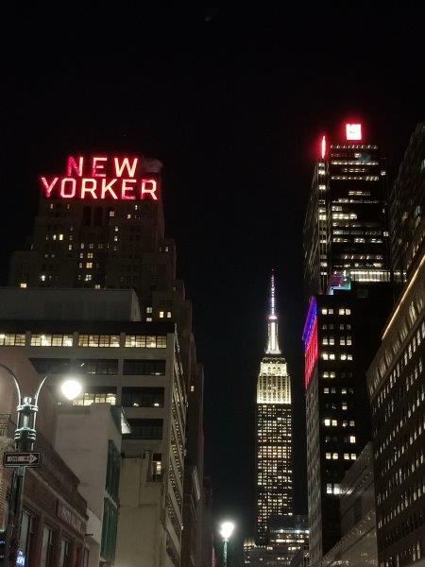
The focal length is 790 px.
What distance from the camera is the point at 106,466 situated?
55531 millimetres

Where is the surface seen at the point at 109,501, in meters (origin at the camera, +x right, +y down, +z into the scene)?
(-7.56, 15.92, 57.47)

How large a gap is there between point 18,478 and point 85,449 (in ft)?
117

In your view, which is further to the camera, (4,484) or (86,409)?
(86,409)

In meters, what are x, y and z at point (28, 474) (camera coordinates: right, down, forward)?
(-7.68, 7.99, 32.84)

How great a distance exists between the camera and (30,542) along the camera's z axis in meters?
34.5

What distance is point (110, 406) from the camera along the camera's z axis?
57.7 m

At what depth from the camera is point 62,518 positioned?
40031mm

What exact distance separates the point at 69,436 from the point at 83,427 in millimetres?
1156

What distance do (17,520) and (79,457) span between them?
1404 inches

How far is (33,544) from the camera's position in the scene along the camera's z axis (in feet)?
113

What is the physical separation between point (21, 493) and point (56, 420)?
31.6 meters

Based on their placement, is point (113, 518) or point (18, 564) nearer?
point (18, 564)

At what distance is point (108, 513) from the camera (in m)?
57.2

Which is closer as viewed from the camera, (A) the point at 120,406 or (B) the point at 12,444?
(B) the point at 12,444

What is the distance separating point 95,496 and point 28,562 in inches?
784

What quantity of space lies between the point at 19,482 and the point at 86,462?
117 feet

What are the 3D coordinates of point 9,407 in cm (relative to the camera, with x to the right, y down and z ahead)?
(-858, 526, 3328)

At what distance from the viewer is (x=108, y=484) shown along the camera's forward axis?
186 feet

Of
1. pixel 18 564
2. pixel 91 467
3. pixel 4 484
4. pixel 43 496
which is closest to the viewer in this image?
pixel 18 564

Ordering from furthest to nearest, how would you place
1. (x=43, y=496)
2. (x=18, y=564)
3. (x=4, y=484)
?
(x=43, y=496), (x=4, y=484), (x=18, y=564)

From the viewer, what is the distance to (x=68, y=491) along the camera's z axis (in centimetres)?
4153

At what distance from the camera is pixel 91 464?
181ft
